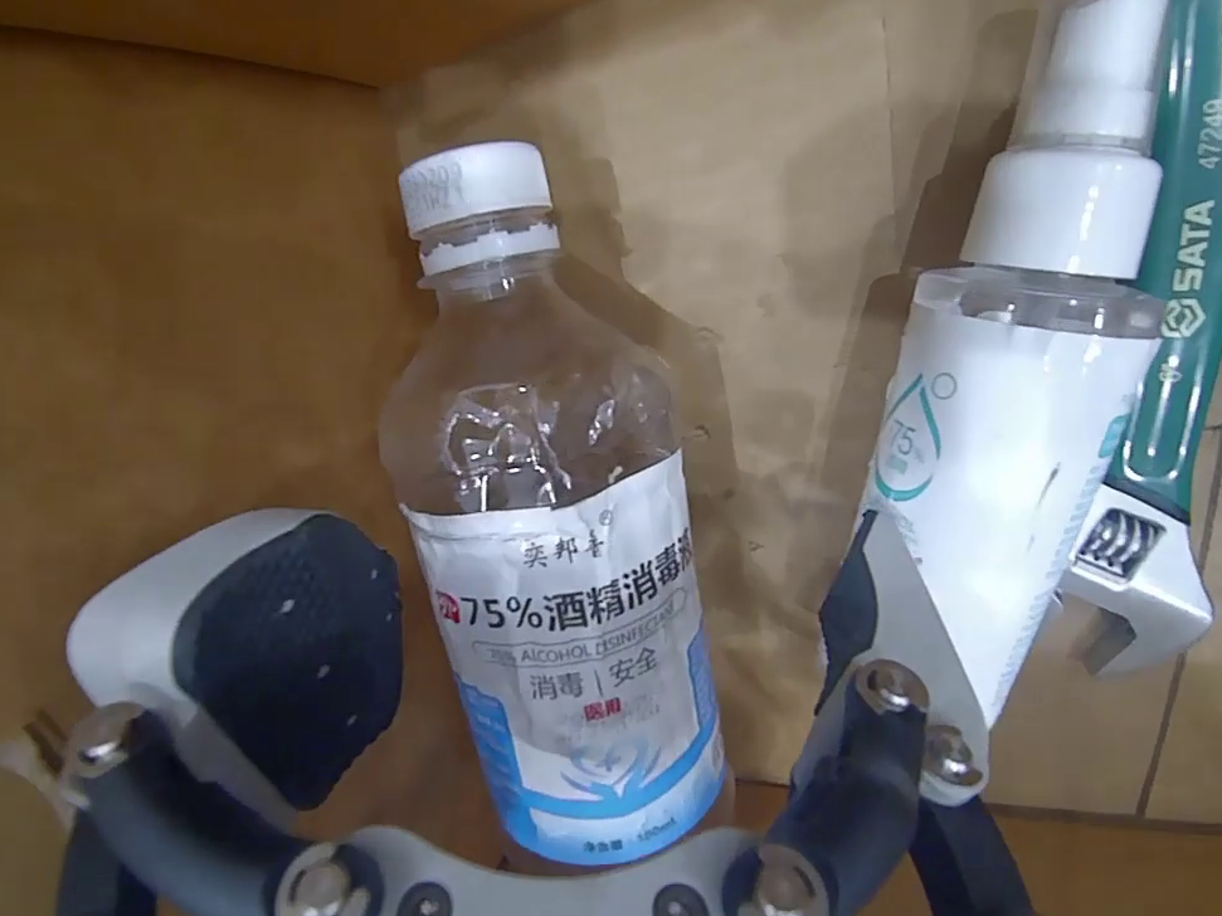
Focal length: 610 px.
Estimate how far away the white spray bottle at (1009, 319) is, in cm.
9.8
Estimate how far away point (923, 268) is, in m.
0.126
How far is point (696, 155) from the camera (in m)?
0.134
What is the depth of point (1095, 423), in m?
0.098
